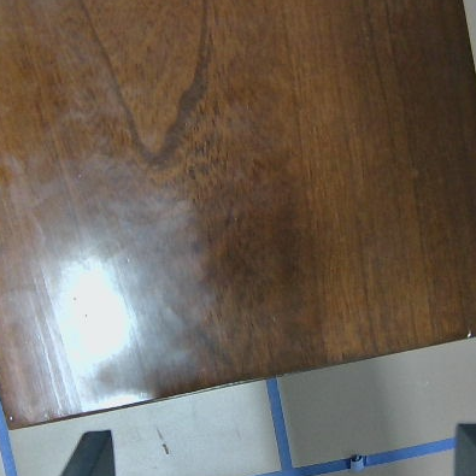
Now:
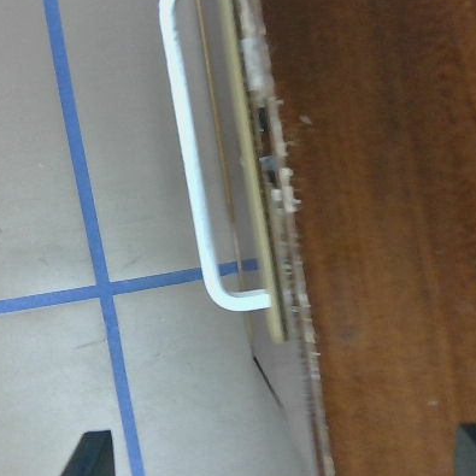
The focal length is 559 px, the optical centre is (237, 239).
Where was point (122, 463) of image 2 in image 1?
out of view
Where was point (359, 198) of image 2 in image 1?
[0, 129]
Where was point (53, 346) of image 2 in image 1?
out of view
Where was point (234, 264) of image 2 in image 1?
hidden
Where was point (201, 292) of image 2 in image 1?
hidden
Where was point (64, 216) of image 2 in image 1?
out of view
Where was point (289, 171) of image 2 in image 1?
out of view
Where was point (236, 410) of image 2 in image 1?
hidden
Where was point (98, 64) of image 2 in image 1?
out of view
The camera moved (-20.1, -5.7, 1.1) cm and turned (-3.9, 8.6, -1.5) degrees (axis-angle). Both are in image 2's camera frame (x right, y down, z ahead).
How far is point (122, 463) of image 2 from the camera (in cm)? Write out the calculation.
In image 1: out of view, so can't triangulate
Depth ≈ 44.7 cm
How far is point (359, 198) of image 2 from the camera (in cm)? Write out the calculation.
In image 1: (0, 129)
Lens distortion: small
With the camera's turn undone = (0, 129) rotated by (3.9, -8.6, 1.5) degrees = (-108, 70)
Shift in x = -108 - 359 = -467 px
Pixels from centre = -108 - 237 = -345 px
Depth = (focal length × move right - pixels from centre × move ahead) / shift = (559 × (-20.1) - (-345) × 1.1) / (-467) = (-11235.9 - (-379.5)) / (-467) = -10856.4 / (-467) = 23.2 cm
